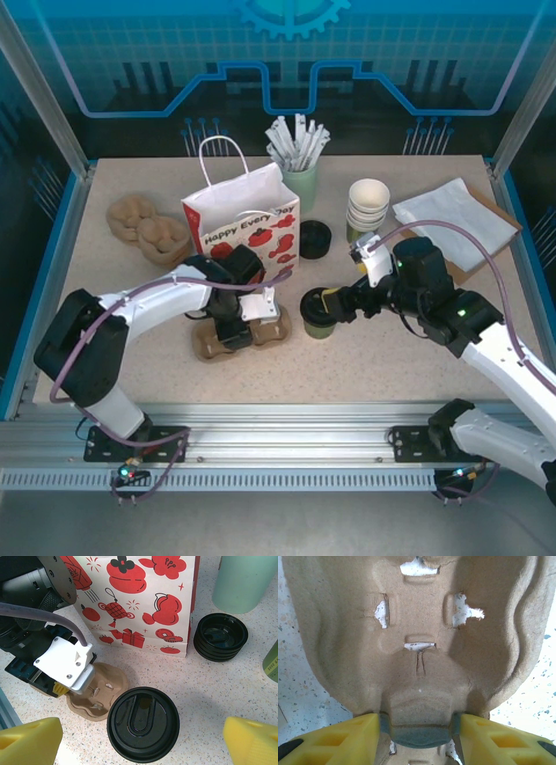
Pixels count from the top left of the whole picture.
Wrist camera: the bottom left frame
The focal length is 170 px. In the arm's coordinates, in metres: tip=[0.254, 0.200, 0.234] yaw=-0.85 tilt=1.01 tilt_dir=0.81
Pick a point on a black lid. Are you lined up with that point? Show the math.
Black lid: pixel (143, 723)
Where the gripper would land if lowered straight down: (156, 744)
Offset right in the image ≈ -0.014 m
Offset up in the image ≈ 0.023 m
Image right, in the arm's axes = (cos(yaw), sin(yaw)) = (cos(-0.85), sin(-0.85)) = (0.660, -0.751)
Image up, in the arm's axes = (-sin(yaw), cos(yaw)) = (0.751, 0.660)
Move = offset right × image right + offset up × image up = -0.014 × (0.660, -0.751) + 0.023 × (0.751, 0.660) = (0.008, 0.026) m
Target = tip + move = (0.254, 0.200) + (0.008, 0.026) = (0.262, 0.226) m
Length of the move = √(0.008² + 0.026²) = 0.027 m
Lined up (within 0.02 m)? 0.027 ≥ 0.02, so no
